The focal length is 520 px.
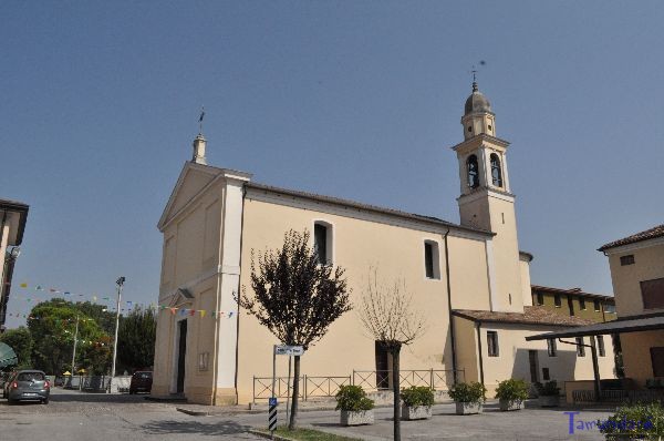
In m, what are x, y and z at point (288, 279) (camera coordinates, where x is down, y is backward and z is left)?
(1.60, -13.98, 1.18)

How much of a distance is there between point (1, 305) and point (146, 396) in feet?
31.4

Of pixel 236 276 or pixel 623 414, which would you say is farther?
pixel 236 276

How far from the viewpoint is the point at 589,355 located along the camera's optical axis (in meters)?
28.4

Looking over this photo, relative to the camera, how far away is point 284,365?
2072 centimetres

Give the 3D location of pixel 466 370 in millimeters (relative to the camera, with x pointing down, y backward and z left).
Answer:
(7337, -25250, -6579)

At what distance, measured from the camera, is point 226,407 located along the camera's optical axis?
18406 mm

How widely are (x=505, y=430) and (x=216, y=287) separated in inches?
471

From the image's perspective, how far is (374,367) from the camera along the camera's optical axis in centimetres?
2327

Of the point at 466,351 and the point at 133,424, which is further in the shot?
the point at 466,351

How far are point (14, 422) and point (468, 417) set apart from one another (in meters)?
13.1

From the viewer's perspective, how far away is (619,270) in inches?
935

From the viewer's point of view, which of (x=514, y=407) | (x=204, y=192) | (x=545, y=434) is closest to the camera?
(x=545, y=434)

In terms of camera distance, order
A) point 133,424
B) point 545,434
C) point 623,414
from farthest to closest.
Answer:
point 133,424, point 545,434, point 623,414

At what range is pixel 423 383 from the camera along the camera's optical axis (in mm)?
24359

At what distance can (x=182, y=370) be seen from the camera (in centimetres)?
2422

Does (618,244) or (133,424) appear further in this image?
(618,244)

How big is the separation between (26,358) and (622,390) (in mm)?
67825

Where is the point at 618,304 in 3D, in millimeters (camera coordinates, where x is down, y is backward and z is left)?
(3810, -23531, -13044)

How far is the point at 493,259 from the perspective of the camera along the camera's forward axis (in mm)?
29375

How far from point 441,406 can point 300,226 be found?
9.56 metres

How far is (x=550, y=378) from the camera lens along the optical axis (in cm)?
2619

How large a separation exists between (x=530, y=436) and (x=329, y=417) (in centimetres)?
705
